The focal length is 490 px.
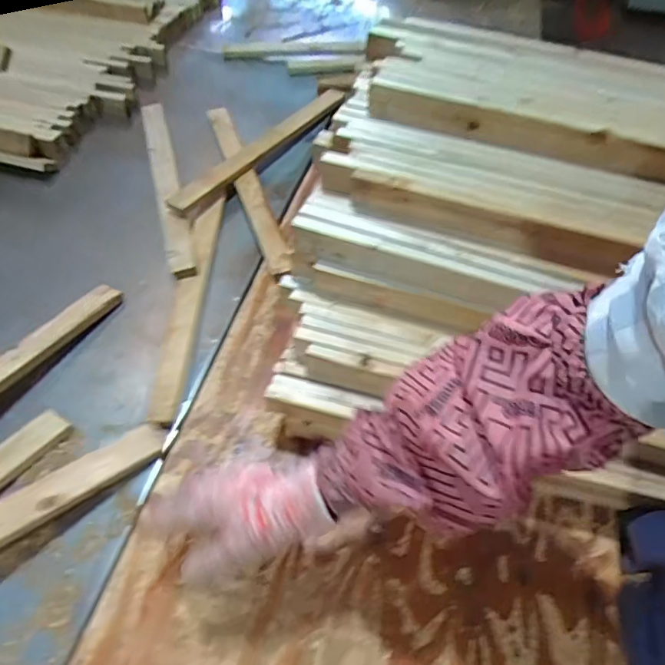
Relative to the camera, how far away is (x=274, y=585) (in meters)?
0.494

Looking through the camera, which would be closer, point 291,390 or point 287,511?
point 287,511

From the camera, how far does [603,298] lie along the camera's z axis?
286 mm

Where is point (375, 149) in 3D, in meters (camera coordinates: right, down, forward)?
(0.048, -0.201, 0.536)

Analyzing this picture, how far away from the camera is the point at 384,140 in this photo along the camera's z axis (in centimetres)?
55.2

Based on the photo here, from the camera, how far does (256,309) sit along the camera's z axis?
0.690 metres

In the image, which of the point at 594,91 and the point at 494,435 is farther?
the point at 594,91

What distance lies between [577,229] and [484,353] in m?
0.224

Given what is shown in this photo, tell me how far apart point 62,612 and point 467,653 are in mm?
396

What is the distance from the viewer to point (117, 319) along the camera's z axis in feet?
2.250

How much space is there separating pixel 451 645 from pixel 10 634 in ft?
1.396

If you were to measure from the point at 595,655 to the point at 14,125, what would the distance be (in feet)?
3.744

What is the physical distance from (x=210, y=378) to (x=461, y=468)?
1.250 feet

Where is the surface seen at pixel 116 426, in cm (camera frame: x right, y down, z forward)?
(-26.7, 11.6, 60.3)

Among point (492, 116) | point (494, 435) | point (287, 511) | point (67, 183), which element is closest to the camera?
point (494, 435)

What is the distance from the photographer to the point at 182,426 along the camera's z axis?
1.926 feet

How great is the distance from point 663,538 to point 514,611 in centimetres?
15.7

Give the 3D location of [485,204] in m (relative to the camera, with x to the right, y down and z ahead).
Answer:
(0.154, -0.129, 0.492)

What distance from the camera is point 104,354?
659 millimetres

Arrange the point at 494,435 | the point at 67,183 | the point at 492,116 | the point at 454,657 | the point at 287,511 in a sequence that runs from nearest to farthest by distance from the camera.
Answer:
the point at 494,435 < the point at 287,511 < the point at 454,657 < the point at 492,116 < the point at 67,183

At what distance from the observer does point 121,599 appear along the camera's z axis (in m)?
0.479

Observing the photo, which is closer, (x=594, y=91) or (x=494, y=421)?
(x=494, y=421)

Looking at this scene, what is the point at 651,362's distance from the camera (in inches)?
9.72
